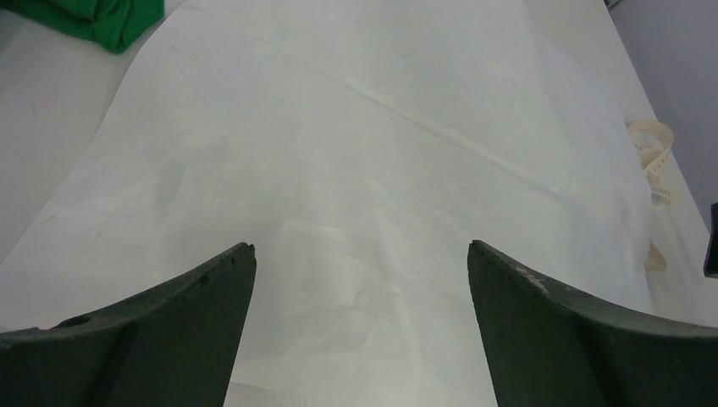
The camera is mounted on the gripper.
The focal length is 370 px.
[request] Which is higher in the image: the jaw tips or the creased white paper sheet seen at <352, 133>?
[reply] The creased white paper sheet seen at <352, 133> is higher in the image.
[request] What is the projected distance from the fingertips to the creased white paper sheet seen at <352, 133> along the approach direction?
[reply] 0.173 meters along the approach axis.
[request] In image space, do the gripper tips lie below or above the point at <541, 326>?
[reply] The gripper tips appear above the point at <541, 326> in the picture.
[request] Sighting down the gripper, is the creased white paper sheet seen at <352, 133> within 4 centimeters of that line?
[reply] Nope.
